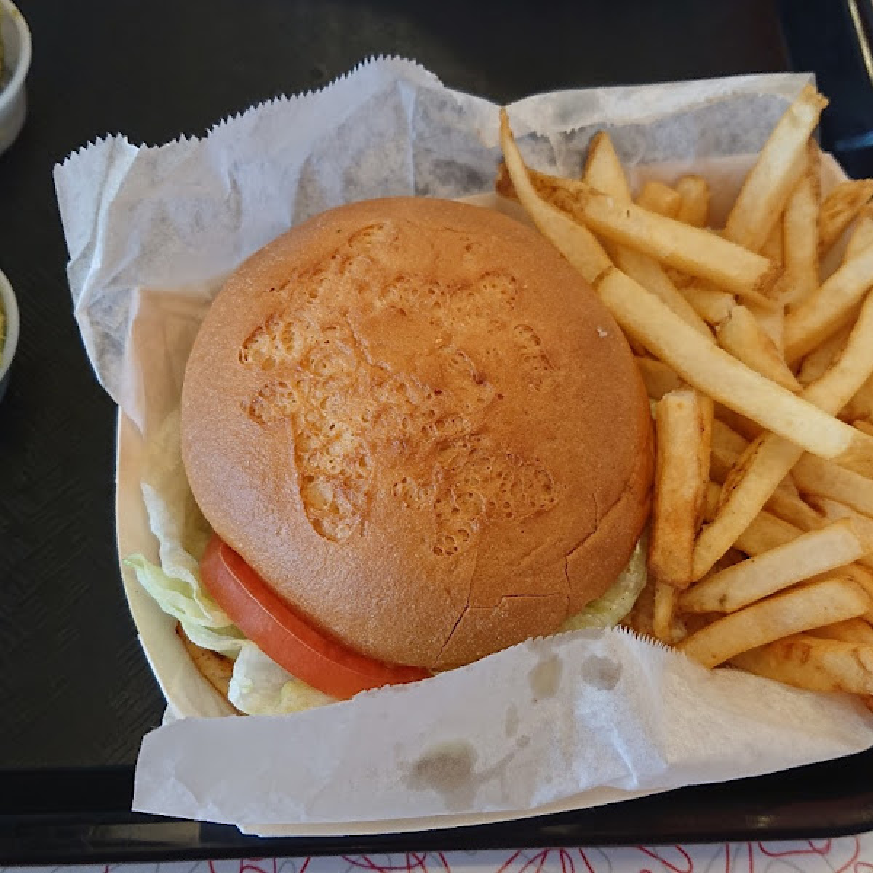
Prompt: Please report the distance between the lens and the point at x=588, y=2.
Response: From where the picture was taken, the point at x=588, y=2 is about 472 millimeters away.

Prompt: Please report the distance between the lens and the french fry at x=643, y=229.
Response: From where the picture was taken, the french fry at x=643, y=229 is about 361 millimeters away.

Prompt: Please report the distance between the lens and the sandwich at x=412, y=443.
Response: From where the picture was taken, the sandwich at x=412, y=443 is about 317 millimeters away.

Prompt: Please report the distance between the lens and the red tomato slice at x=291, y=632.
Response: From where the picture was taken, the red tomato slice at x=291, y=632 is about 320 millimeters away.

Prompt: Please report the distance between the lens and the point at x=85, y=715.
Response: From where the picture was taken, the point at x=85, y=715 is about 357 millimeters away.

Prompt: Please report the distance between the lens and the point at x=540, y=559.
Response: From where the picture was taken, the point at x=540, y=559 is about 321 millimeters away.

